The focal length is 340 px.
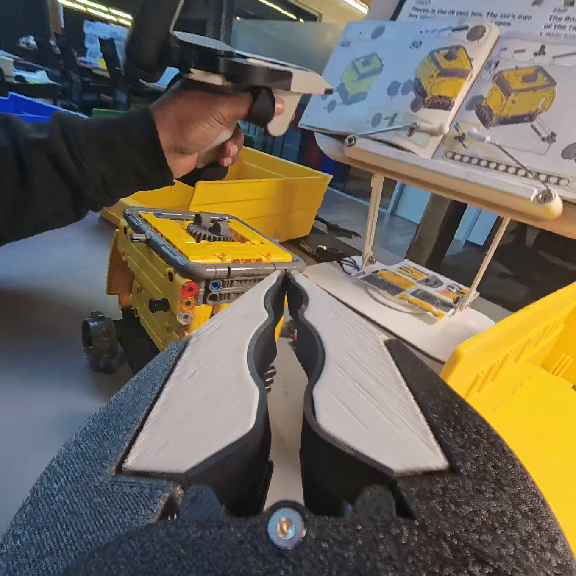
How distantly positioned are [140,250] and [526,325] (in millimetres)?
253

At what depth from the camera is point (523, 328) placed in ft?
0.746

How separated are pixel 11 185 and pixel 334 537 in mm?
335

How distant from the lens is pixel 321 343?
9.4cm

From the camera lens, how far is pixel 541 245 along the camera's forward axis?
1926 millimetres

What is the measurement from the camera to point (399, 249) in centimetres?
298.7

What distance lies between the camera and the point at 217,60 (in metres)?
0.287

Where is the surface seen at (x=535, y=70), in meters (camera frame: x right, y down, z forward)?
(0.217, -0.189, 0.310)

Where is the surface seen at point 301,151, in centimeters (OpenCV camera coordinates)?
(20.2, -197.2, 512.1)

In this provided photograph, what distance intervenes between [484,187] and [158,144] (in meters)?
0.291

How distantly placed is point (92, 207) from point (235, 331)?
0.285 meters

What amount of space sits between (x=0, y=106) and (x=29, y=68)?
1841 millimetres

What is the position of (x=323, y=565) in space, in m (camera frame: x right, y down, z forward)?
(0.005, 0.039, 0.045)

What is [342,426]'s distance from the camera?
0.070m

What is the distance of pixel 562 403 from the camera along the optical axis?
12.15 inches

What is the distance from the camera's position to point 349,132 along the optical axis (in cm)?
38.0

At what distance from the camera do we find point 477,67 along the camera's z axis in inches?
13.02
